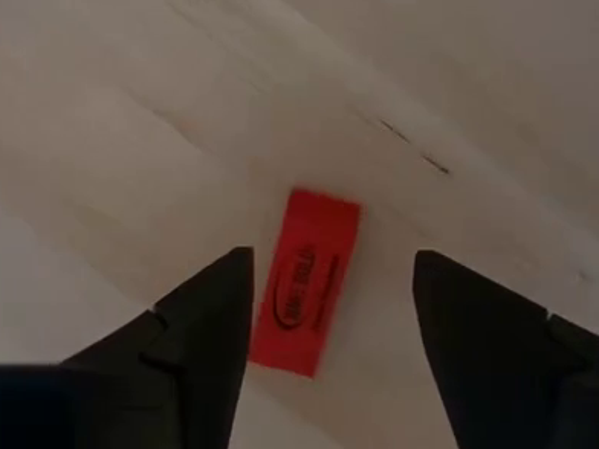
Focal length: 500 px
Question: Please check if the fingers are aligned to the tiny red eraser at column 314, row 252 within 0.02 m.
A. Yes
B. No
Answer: A

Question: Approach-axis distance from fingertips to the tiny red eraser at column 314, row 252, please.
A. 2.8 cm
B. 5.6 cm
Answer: A

